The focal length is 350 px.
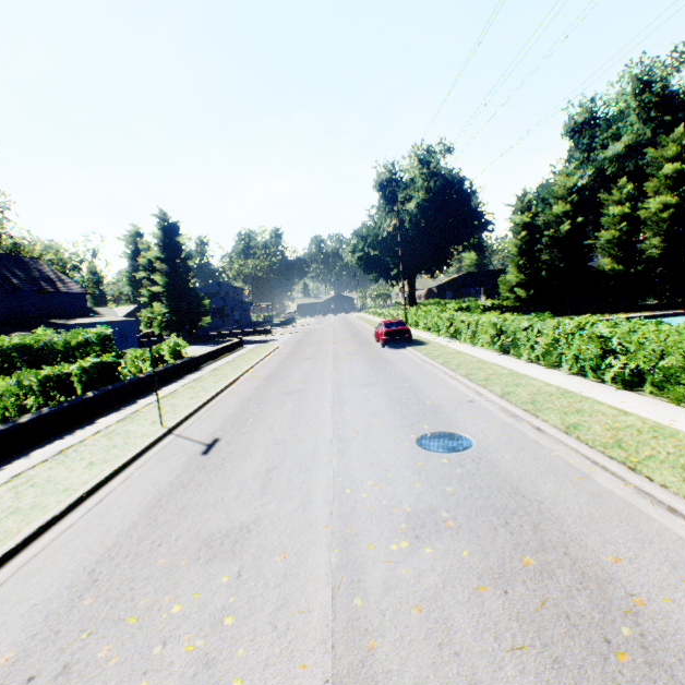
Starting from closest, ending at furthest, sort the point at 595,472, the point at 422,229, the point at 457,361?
the point at 595,472 < the point at 457,361 < the point at 422,229

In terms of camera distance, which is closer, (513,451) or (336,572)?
(336,572)

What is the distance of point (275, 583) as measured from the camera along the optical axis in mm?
3863

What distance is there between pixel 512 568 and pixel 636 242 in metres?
41.1

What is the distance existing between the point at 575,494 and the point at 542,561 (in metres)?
1.64

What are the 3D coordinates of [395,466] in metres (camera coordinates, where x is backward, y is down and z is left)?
(-6.30, 2.23, -0.95)

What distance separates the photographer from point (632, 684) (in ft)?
8.54

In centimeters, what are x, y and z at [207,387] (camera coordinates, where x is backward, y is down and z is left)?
(-1425, 186, 550)

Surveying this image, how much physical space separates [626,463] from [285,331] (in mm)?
43224

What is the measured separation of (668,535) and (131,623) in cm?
595

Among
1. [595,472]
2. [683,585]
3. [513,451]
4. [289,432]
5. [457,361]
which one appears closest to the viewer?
[683,585]

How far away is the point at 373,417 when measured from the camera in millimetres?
9061

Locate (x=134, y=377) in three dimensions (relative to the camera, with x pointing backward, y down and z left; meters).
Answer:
(-13.99, 1.43, 8.34)

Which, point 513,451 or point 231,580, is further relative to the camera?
point 513,451

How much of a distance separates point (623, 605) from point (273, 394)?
10.6 metres

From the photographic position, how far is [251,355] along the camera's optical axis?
23.9 metres

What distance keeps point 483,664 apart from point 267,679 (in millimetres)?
1754

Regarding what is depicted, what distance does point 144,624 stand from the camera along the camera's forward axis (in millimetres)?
3489

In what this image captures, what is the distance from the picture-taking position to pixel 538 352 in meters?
12.6

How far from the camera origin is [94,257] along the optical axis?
48518 mm

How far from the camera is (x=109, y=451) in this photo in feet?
26.5

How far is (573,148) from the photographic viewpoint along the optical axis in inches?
1822
